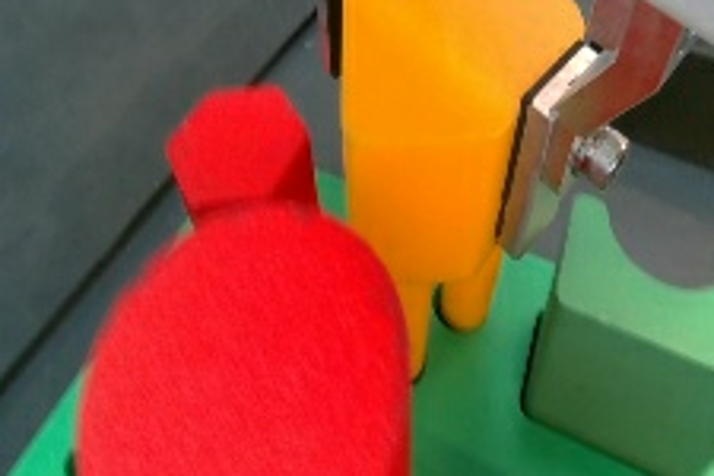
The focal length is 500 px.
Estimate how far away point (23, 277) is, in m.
0.247
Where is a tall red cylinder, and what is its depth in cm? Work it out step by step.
Position in the image: (242, 417)
Endpoints: (80, 418), (407, 418)
Size in the image = 407 - 80 = 327 px
True size: about 4.6 cm
Depth = focal length * true size / size in the image = 500 * 4.6 / 327 = 7.0 cm
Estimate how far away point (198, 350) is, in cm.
7.5
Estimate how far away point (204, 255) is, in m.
0.084
